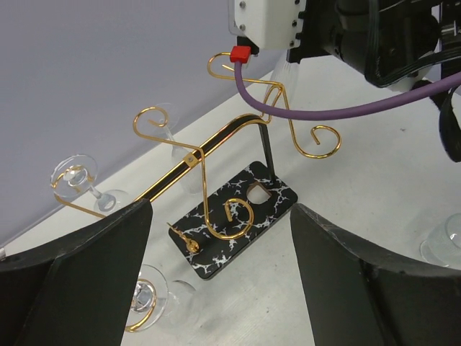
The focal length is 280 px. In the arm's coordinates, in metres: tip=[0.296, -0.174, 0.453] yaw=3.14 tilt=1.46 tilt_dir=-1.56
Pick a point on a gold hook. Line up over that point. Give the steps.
Gold hook: at (199, 149)
Where the gripper would land: (260, 314)
Error right in the image: about -0.061 m
Error up in the image: about 0.168 m
Image right, in the arm's axes = (cos(yaw), sin(yaw)) = (cos(3.14), sin(3.14)) = (-1.000, 0.002)
Image up, in the arm's axes = (-sin(yaw), cos(yaw)) = (-0.002, -1.000)
Move = error right * image right + error up * image up = -0.061 * (-1.000, 0.002) + 0.168 * (-0.002, -1.000) = (0.061, -0.168) m
New position = tip + move = (0.296, -0.174) + (0.061, -0.168) = (0.357, -0.342) m
Length of the move = sqrt(0.061^2 + (-0.168)^2) = 0.179 m
Lined up to begin with (within 0.02 m)? 0.179 >= 0.02, so no
